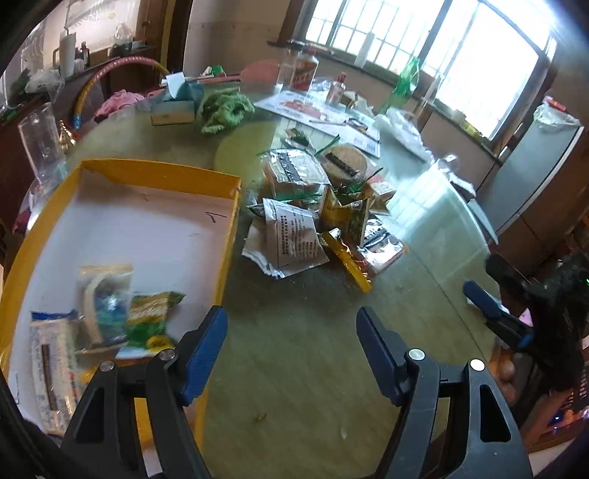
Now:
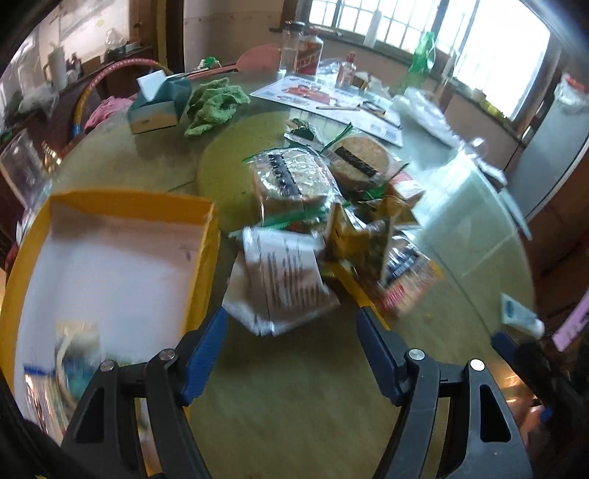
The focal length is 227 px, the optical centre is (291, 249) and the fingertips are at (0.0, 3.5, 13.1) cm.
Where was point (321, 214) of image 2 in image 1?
[316, 196]
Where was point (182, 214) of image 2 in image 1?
[210, 186]
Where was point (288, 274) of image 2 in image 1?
[294, 230]
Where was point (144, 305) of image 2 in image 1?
[175, 254]
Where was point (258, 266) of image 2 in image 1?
[274, 223]
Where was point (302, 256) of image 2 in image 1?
[305, 219]
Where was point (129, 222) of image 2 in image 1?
[157, 191]
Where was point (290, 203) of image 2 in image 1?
[294, 186]
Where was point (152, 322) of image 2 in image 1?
[183, 267]
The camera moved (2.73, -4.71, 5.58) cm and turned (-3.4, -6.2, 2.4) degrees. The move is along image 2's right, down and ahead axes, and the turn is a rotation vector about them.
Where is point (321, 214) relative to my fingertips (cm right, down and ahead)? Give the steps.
Match in image 1: (316, 196)
Lens distortion: small
With the camera's turn undone = (316, 196) rotated by (3.4, 6.2, -2.4) degrees = (339, 179)
Disparity in y = 179 - 214 = -35 px
Pixels from centre = 179 - 249 = -70 px
Depth = (focal length * move down - pixels from centre * move ahead) / disparity = (227 * (-4.71) - (-70) * 5.58) / (-35) = (-1069.17 - (-390.6)) / (-35) = -678.57 / (-35) = 19.4 cm
Right of the camera = (x - centre x) * depth / focal length = (321 - 291) * 19.4 / 227 = 2.6 cm
Down from the camera = (y - centre y) * depth / focal length = (214 - 249) * 19.4 / 227 = -3.0 cm
Offset = (right, down, depth) - fingertips = (2.6, -3.0, 19.4) - (0.0, 3.5, 13.1) = (2.6, -6.5, 6.3) cm
Between the fingers? no
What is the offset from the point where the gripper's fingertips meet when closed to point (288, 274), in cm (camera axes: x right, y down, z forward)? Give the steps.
Match in image 1: (294, 230)
Lens distortion: small
With the camera's turn undone = (294, 230) rotated by (3.4, 6.2, -2.4) degrees = (318, 216)
Disparity in y = 216 - 274 = -58 px
Pixels from centre = 216 - 249 = -33 px
Depth = (focal length * move down - pixels from centre * move ahead) / disparity = (227 * (-4.71) - (-33) * 5.58) / (-58) = (-1069.17 - (-184.14)) / (-58) = -885.03 / (-58) = 15.3 cm
Right of the camera = (x - centre x) * depth / focal length = (288 - 291) * 15.3 / 227 = -0.2 cm
Down from the camera = (y - centre y) * depth / focal length = (274 - 249) * 15.3 / 227 = 1.7 cm
Offset = (right, down, depth) - fingertips = (-0.2, 1.7, 15.3) - (0.0, 3.5, 13.1) = (-0.2, -1.8, 2.2) cm
Between the fingers? no
